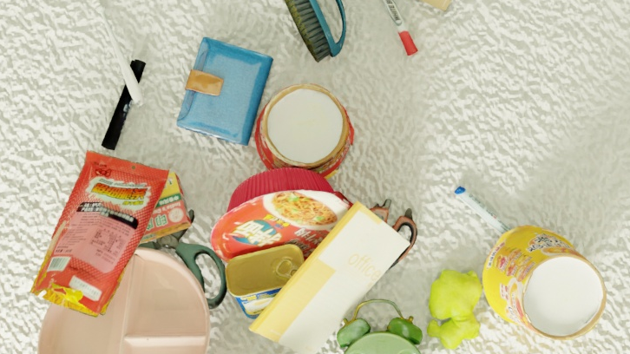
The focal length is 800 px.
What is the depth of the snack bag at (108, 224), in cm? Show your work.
Edge pixels: (127, 160), (66, 307)
Real size ≈ 20.5 cm
Size in pixels = √((127 − 66)² + (307 − 160)²) = 159 px
Distance = focal length × real size ÷ size in pixels = 800 × 20.5 ÷ 159 = 103.1 cm
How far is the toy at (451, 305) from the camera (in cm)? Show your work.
Edge pixels: (454, 270), (454, 349)
Real size ≈ 10.6 cm
Size in pixels = 349 − 270 = 79 px
Distance = focal length × real size ÷ size in pixels = 800 × 10.6 ÷ 79 = 107.3 cm
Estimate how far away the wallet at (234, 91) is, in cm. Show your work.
Edge pixels: (236, 45), (209, 136)
Real size ≈ 13.1 cm
Size in pixels = √((236 − 209)² + (136 − 45)²) = 95 px
Distance = focal length × real size ÷ size in pixels = 800 × 13.1 ÷ 95 = 110.3 cm
